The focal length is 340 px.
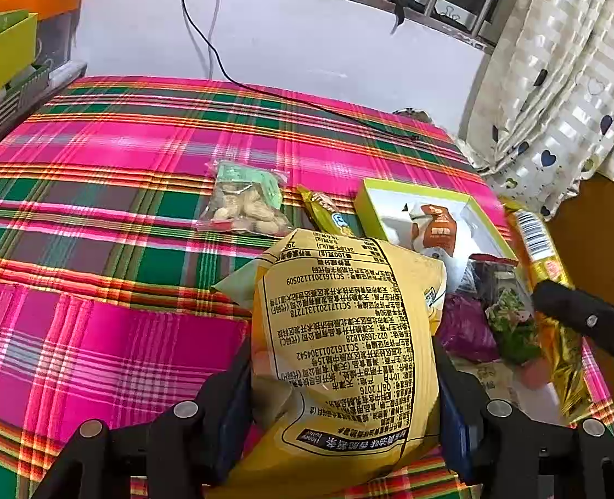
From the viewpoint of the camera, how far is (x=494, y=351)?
0.737 ft

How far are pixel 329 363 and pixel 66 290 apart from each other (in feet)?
0.75

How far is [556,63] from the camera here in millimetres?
561

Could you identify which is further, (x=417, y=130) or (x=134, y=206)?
(x=417, y=130)

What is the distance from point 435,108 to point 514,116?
0.21m

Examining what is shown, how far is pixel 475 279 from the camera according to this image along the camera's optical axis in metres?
0.29

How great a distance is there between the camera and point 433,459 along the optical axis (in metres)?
0.18

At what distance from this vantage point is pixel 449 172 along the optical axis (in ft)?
1.64

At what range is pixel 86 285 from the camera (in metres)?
0.22

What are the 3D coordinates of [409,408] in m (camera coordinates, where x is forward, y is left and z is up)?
(0.080, -0.026, -0.042)

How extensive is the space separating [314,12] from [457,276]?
0.66 metres

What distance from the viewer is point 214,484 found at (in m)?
0.06

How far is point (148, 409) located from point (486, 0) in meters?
0.98

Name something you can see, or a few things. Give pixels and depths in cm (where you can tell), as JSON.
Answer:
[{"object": "green label", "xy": [258, 179], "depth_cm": 27.9}, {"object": "black cable", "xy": [322, 108]}, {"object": "tray", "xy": [369, 196], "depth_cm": 32.0}, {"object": "curtain", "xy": [576, 53], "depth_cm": 51.7}, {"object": "puffy yellow snack bag", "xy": [346, 338], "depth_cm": 8.5}, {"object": "small gold bar", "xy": [327, 213], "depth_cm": 30.5}]

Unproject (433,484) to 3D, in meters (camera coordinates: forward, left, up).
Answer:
(0.169, -0.079, -0.153)

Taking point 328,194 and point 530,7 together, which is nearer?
point 328,194

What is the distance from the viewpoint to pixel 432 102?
77.3 centimetres

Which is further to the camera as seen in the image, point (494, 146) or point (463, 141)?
point (463, 141)
